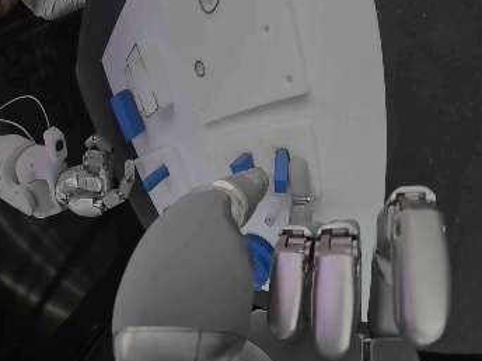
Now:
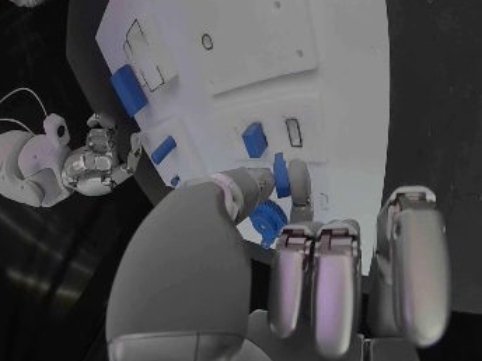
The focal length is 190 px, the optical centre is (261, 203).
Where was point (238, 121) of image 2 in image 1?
[229, 150]
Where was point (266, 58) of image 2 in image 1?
[256, 84]
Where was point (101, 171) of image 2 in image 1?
[93, 192]
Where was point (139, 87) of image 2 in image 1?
[137, 112]
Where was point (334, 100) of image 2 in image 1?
[326, 127]
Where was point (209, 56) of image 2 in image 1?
[202, 83]
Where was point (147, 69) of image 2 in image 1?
[144, 94]
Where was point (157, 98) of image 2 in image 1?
[154, 125]
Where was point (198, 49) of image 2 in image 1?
[191, 76]
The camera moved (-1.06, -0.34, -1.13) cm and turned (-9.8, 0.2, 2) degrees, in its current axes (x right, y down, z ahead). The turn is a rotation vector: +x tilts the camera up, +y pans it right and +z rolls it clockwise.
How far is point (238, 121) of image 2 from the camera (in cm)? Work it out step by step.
Match in image 1: (229, 150)
Lens distortion: too large to triangulate
Estimated depth ≈ 17.6 cm
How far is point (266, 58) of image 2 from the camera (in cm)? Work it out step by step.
Match in image 1: (256, 84)
Lens distortion: too large to triangulate
Estimated depth ≈ 12.5 cm
